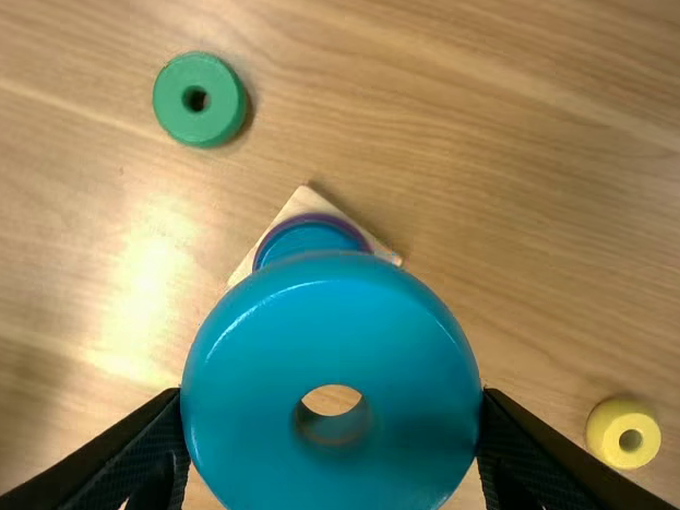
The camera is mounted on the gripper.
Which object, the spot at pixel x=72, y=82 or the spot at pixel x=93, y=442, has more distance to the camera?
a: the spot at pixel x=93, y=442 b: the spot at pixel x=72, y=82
b
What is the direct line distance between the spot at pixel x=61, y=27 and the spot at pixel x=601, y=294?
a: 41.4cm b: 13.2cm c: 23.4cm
a
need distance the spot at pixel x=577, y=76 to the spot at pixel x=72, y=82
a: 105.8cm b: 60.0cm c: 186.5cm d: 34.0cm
d
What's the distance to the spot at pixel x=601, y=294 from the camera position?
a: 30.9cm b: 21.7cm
a
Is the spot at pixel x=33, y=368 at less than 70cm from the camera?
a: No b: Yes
b
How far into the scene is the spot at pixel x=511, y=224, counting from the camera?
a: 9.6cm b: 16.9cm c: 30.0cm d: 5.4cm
c
